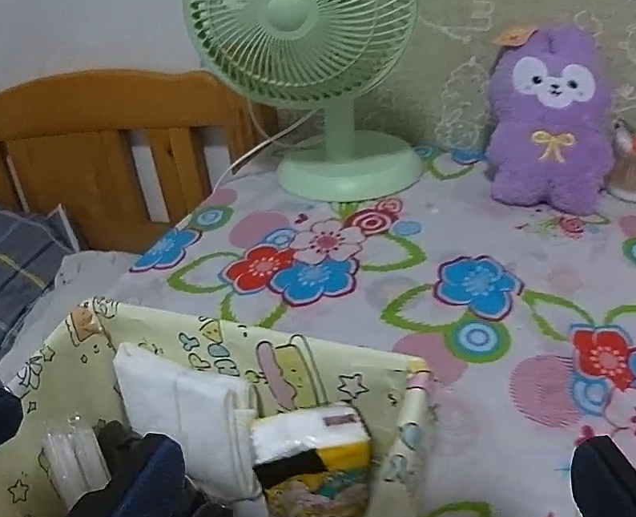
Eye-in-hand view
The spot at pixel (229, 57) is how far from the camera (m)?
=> 0.434 m
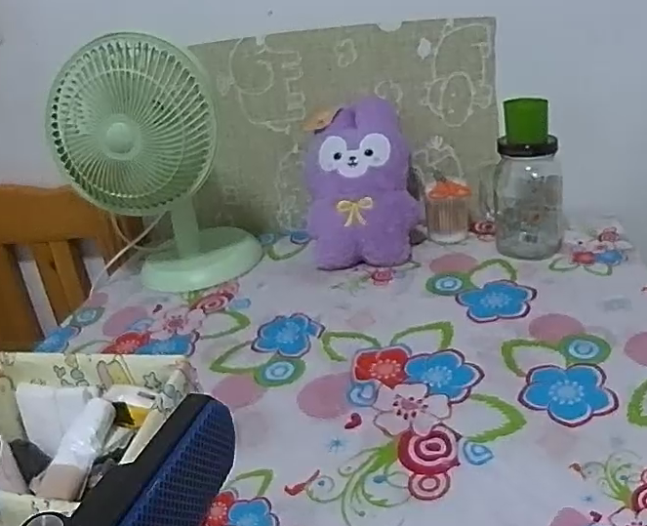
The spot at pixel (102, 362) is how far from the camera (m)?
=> 0.430 m
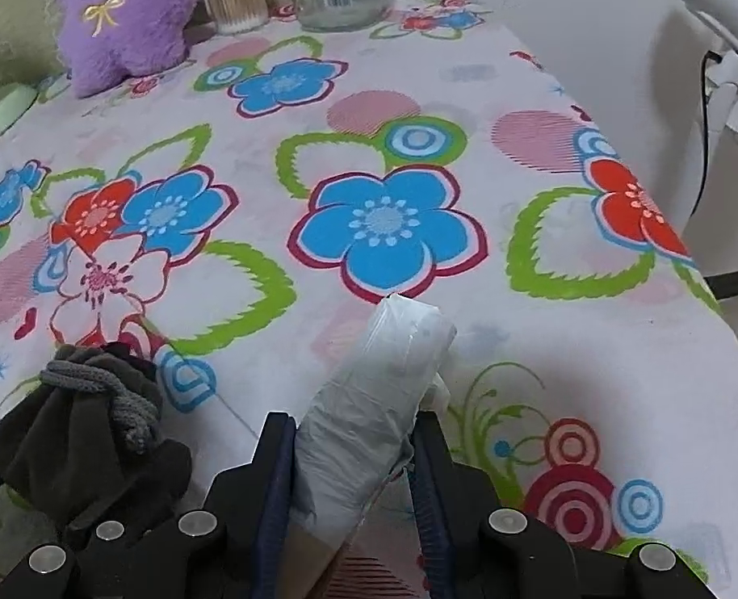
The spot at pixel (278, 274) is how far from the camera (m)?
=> 0.194 m
